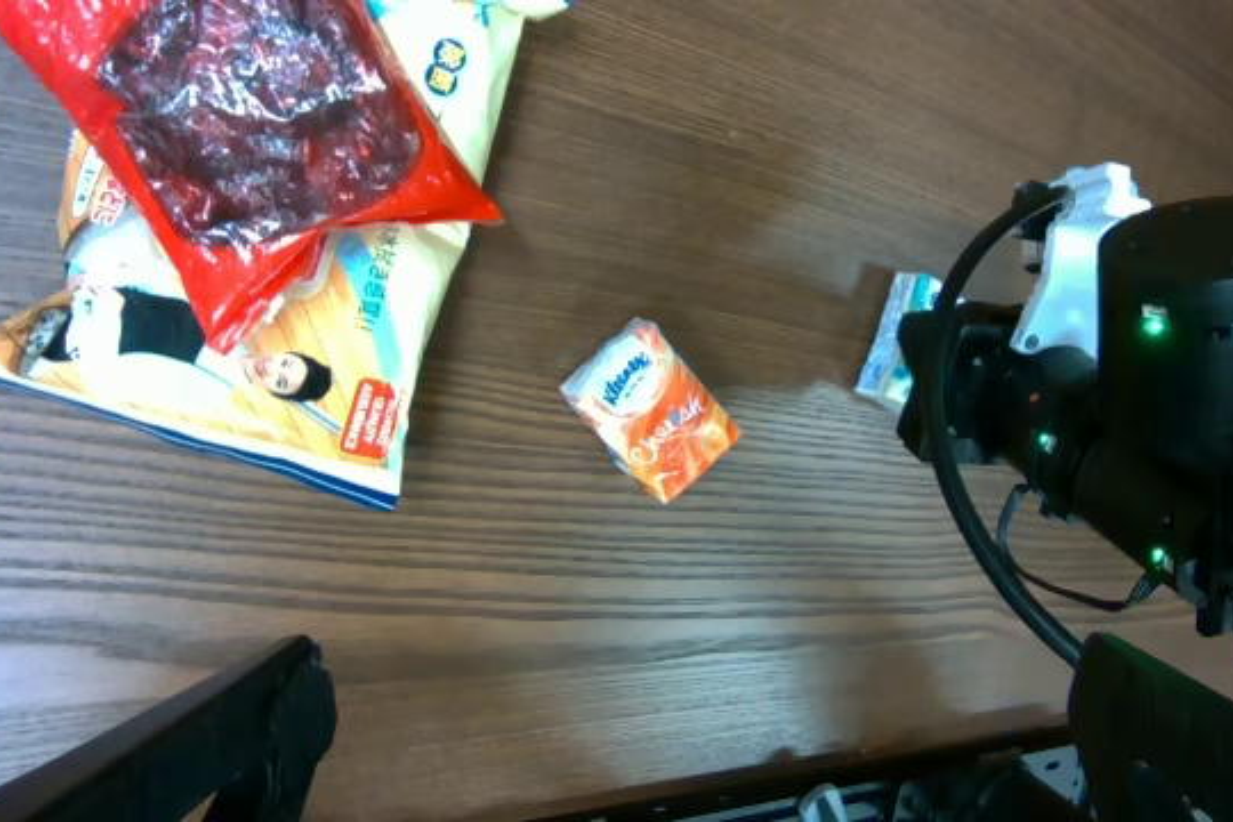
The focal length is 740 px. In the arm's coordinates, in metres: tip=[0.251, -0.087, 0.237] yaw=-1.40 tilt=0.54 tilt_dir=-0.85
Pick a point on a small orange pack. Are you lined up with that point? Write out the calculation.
Small orange pack: pixel (638, 396)
Spot straight below the gripper: (426, 395)
Error right in the image: about 0.086 m
Error up in the image: about -0.003 m
Image right, in the arm's axes = (cos(yaw), sin(yaw)) = (cos(-1.40), sin(-1.40)) = (0.170, -0.985)
Image up, in the arm's axes = (-sin(yaw), cos(yaw)) = (0.985, 0.170)
Move = error right * image right + error up * image up = 0.086 * (0.170, -0.985) + (-0.003) * (0.985, 0.170) = (0.012, -0.085) m
Target = tip + move = (0.251, -0.087) + (0.012, -0.085) = (0.263, -0.172) m
Distance to move = sqrt(0.012^2 + (-0.085)^2) = 0.086 m
Lined up (within 0.02 m)? 0.086 >= 0.02, so no
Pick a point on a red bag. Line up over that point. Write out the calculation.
Red bag: pixel (240, 101)
Spot straight below the gripper: (426, 395)
Error right in the image: about -0.055 m
Error up in the image: about 0.102 m
Image right, in the arm's axes = (cos(yaw), sin(yaw)) = (cos(-1.40), sin(-1.40)) = (0.170, -0.985)
Image up, in the arm's axes = (-sin(yaw), cos(yaw)) = (0.985, 0.170)
Move = error right * image right + error up * image up = -0.055 * (0.170, -0.985) + 0.102 * (0.985, 0.170) = (0.091, 0.072) m
Target = tip + move = (0.251, -0.087) + (0.091, 0.072) = (0.342, -0.015) m
Distance to move = sqrt(0.091^2 + 0.072^2) = 0.116 m
Lined up before the move (within 0.02 m)? 0.116 >= 0.02, so no
